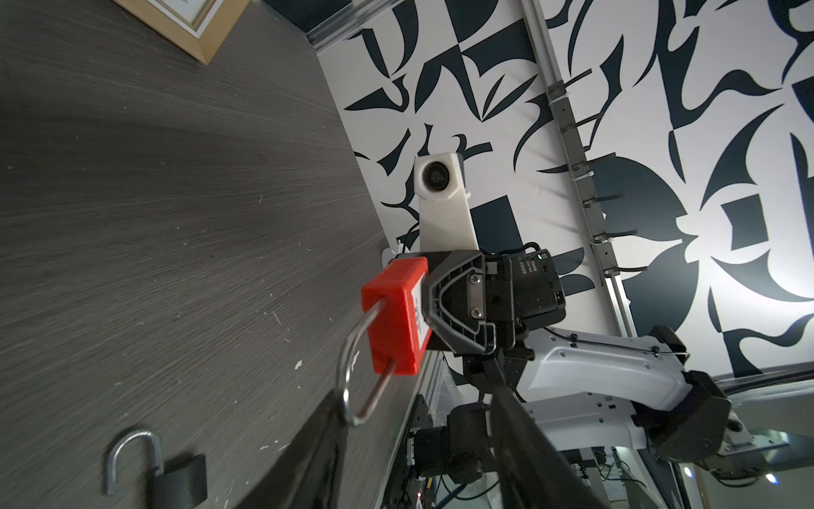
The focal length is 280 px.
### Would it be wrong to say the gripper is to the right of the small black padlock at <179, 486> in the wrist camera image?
no

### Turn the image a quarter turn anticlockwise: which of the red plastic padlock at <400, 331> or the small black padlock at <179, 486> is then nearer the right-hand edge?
the small black padlock

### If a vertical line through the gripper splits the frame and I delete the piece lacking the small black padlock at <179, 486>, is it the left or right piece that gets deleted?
right

